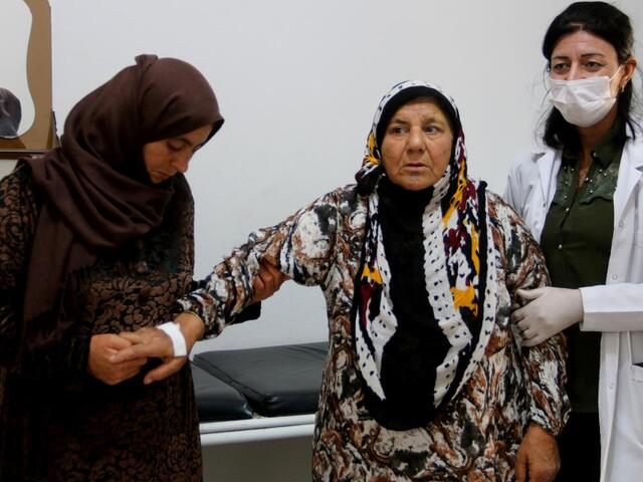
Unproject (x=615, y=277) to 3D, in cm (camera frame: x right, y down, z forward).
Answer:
(72, 9, 180)

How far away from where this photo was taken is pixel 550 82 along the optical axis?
6.30 ft

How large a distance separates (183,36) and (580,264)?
5.35 ft

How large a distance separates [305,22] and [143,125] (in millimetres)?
1588

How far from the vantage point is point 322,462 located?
5.29 ft

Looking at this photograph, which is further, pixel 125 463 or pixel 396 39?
pixel 396 39

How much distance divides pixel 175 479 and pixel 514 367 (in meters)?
0.77

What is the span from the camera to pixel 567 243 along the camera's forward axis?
6.06ft

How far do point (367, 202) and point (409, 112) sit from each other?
0.22 meters

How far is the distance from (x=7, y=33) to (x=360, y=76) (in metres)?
1.33

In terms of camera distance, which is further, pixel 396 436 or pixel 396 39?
pixel 396 39

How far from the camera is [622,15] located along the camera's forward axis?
6.11 feet

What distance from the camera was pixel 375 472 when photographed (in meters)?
1.52

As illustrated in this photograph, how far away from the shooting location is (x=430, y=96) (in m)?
1.56

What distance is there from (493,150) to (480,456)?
6.62 feet

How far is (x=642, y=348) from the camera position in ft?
6.02

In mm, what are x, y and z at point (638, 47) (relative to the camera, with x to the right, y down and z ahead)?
(1486, -907, 3461)

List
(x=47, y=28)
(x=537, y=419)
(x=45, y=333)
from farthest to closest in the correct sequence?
1. (x=47, y=28)
2. (x=537, y=419)
3. (x=45, y=333)

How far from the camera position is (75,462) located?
55.7 inches

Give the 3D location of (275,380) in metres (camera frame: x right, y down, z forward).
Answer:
(-0.15, 0.44, 2.35)

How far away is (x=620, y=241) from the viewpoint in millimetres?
1785

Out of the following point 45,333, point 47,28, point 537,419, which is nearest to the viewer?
point 45,333

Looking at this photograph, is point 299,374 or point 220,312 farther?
point 299,374
